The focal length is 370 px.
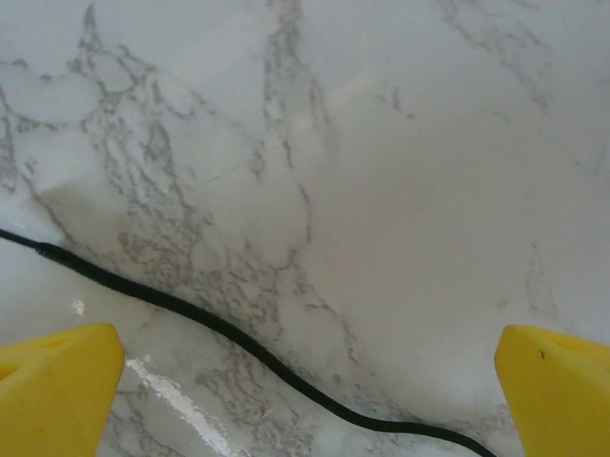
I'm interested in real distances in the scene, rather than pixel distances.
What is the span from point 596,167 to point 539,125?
0.034m

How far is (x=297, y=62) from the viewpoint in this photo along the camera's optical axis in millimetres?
119

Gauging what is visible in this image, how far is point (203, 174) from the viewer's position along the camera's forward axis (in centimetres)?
11.7

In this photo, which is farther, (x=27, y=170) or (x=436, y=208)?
(x=436, y=208)

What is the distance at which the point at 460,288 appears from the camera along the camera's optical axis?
0.145 metres

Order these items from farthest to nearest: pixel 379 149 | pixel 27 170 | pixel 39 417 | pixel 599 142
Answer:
pixel 599 142
pixel 379 149
pixel 27 170
pixel 39 417

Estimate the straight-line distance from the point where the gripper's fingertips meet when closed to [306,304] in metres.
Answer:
0.035

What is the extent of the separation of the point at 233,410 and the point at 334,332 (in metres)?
0.044

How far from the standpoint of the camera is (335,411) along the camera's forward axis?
0.450 ft

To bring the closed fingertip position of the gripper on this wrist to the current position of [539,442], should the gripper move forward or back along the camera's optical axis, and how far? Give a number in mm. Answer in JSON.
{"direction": "back", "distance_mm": 17}

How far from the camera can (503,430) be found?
159mm

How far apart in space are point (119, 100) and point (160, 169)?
0.075 feet

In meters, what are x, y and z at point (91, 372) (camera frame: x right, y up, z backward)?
(-0.048, -0.033, -0.084)

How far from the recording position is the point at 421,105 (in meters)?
0.131

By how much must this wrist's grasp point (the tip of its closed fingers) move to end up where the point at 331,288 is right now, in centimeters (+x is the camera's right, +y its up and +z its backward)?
(0.9, 0.8, -3.7)

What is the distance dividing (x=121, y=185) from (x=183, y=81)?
1.44 inches

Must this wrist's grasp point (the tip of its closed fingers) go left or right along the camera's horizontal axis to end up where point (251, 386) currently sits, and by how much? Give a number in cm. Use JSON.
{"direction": "left", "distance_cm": 1.9}

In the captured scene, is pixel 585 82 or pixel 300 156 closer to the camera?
pixel 300 156

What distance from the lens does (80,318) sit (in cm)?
11.3

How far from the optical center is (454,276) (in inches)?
5.64

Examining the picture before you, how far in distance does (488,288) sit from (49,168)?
158 mm

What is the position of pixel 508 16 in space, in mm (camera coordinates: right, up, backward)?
(75, 77, -135)

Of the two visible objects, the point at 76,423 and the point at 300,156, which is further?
the point at 300,156

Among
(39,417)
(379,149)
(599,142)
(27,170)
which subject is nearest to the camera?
(39,417)

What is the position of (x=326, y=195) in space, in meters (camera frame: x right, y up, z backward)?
(0.008, 0.011, -0.127)

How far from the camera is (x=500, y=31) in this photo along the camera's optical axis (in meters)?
0.135

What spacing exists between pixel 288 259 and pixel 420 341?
0.062 meters
